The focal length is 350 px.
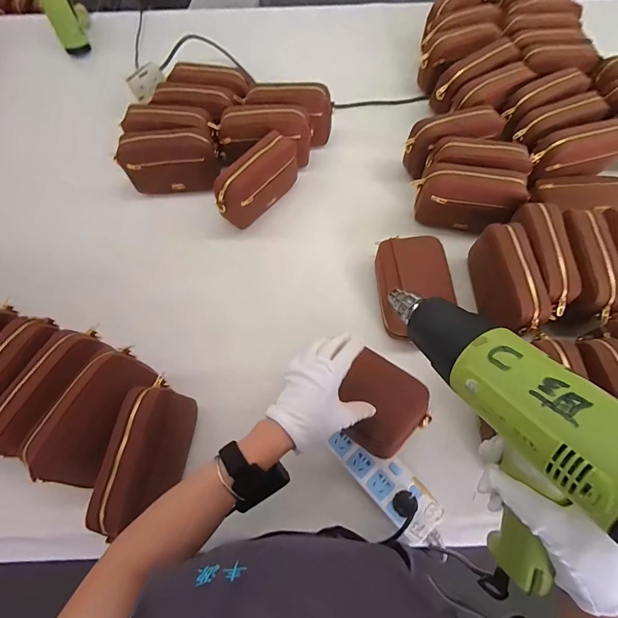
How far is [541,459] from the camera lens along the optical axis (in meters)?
0.233

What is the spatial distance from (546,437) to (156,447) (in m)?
0.469

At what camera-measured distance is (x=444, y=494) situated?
0.580 m

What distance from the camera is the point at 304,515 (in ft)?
1.817

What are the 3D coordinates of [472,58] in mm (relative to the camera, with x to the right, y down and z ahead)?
(359, -551, 777)

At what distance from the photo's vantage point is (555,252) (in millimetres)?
583

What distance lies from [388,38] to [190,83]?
1.847 feet

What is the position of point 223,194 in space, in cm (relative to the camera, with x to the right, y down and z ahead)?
(-16.1, -21.7, 66.9)

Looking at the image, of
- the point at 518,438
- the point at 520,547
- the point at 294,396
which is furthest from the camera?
the point at 294,396

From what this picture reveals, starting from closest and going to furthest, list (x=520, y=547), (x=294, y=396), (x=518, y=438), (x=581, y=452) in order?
(x=581, y=452), (x=518, y=438), (x=520, y=547), (x=294, y=396)

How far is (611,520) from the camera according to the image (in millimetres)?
199

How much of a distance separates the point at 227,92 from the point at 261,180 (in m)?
0.253

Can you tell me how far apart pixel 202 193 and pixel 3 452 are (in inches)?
23.27

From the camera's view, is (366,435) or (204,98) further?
(204,98)

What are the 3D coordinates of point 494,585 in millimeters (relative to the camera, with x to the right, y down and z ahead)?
(172, 256, 328)

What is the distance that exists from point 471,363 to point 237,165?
55.6 centimetres

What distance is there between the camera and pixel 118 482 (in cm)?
45.3

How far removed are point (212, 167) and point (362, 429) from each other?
0.616 meters

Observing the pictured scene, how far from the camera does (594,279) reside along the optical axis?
22.17 inches

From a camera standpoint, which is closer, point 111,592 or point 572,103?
point 111,592

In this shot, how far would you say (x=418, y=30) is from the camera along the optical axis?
3.027 feet

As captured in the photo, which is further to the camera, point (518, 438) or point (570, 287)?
point (570, 287)

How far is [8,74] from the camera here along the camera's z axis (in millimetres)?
1001
